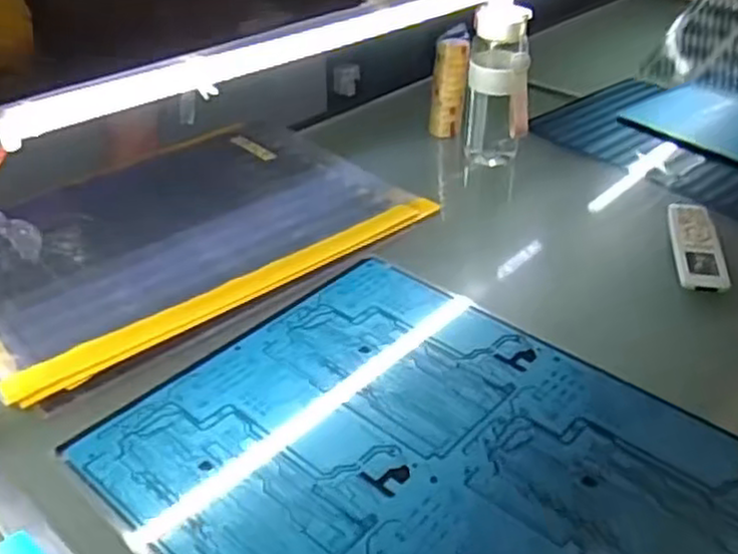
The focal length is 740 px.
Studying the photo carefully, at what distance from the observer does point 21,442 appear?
2.165 ft

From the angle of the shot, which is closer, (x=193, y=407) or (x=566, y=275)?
(x=193, y=407)

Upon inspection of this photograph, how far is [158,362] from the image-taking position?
29.57 inches

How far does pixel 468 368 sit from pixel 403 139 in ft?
2.03

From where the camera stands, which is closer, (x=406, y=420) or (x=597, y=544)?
(x=597, y=544)

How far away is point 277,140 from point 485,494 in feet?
2.61

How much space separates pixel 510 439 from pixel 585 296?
1095 millimetres

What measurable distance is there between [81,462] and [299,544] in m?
0.21

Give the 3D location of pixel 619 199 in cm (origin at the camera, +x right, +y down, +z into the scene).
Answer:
(50.5, -15.7, 150.4)

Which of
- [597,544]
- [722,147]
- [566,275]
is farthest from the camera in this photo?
[566,275]

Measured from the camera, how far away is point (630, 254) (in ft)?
5.07

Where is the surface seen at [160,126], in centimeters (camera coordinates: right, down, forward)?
(-45.9, -33.1, 164.4)

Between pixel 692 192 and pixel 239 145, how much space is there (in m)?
0.67

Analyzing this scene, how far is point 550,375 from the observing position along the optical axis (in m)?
0.73

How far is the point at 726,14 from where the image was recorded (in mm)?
1179

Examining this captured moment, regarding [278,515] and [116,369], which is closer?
[278,515]

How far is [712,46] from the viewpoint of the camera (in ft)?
3.83

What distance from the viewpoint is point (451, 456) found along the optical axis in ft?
2.12

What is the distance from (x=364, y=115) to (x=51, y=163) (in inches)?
34.01

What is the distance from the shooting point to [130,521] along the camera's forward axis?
23.78 inches

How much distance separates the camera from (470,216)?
3.955 feet

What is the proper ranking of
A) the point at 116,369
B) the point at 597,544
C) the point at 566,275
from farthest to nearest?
the point at 566,275 → the point at 116,369 → the point at 597,544

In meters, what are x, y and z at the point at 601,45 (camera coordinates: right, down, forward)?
(0.623, -0.620, 1.997)
